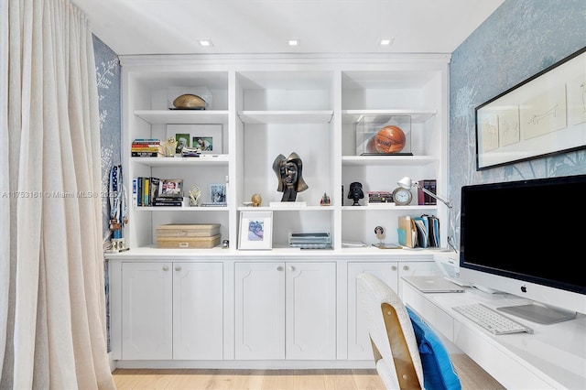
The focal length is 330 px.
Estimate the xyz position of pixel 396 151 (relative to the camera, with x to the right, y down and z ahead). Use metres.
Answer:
(0.83, -0.35, 2.63)

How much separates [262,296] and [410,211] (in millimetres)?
1458

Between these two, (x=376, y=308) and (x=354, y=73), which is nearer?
(x=376, y=308)

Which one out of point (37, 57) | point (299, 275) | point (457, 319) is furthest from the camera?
point (299, 275)

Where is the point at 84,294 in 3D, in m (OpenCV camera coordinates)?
(-1.19, 0.57, 1.86)

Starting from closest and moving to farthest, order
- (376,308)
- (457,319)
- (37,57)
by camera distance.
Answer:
(376,308), (457,319), (37,57)

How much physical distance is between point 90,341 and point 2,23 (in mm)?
1679

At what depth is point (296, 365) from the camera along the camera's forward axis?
96.3 inches

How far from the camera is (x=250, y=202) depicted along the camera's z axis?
9.04 feet

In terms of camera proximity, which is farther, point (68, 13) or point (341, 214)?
point (341, 214)

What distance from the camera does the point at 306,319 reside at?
2.41 m

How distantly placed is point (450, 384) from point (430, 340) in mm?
153

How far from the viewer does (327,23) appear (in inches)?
82.4

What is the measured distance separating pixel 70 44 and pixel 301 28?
1.39m

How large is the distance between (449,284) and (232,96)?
1.99 m

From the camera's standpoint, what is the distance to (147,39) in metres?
2.31

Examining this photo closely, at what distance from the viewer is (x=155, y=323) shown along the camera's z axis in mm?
2420

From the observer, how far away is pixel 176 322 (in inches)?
95.1

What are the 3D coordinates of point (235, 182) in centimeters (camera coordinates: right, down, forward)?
(-45, -10, 257)

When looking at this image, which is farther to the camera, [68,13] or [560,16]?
[68,13]

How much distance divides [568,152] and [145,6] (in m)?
2.31

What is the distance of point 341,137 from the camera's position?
2.55m

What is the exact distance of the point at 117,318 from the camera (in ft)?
7.95
